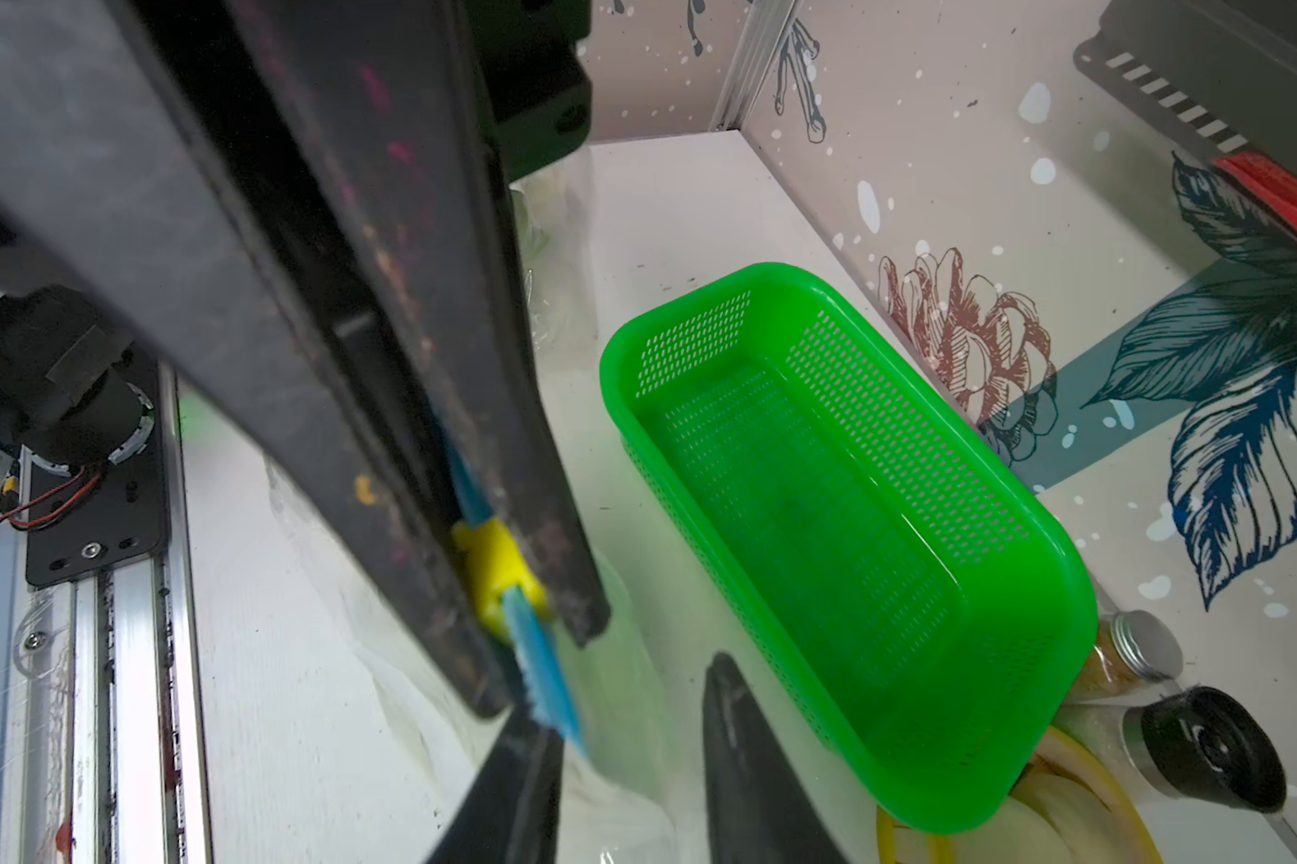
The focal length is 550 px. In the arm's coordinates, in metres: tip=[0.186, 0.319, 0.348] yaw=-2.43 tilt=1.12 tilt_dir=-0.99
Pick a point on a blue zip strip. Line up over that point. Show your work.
Blue zip strip: at (546, 681)
Spot straight below the gripper: (500, 770)
Gap right in the picture ≈ -0.019 m (as if seen from straight overhead; perspective puts the point's pixel right of the landing spot)
Gap up in the picture ≈ -0.005 m (as if seen from straight overhead; perspective puts the point's pixel above the landing spot)
Picture right, in the arm's axes = (cos(yaw), sin(yaw)) = (cos(-2.43), sin(-2.43)) = (-0.757, -0.653)
Picture up, in the arm's axes = (-sin(yaw), cos(yaw)) = (0.653, -0.757)
Move = gap right × picture right + gap up × picture up = -0.019 × (-0.757, -0.653) + (-0.005) × (0.653, -0.757) = (0.011, 0.016) m
Target = tip + move = (0.186, 0.319) + (0.011, 0.016) = (0.197, 0.335) m
Length of the move = √(0.011² + 0.016²) = 0.019 m
Lined up before moving (within 0.02 m)? 0.019 < 0.02, so yes
